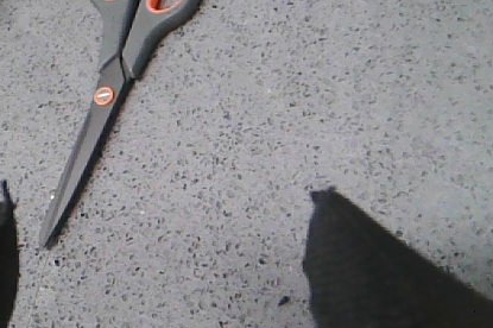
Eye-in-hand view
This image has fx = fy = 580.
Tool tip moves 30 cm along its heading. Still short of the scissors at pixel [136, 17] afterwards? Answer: No
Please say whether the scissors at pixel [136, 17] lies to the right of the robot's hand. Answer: No
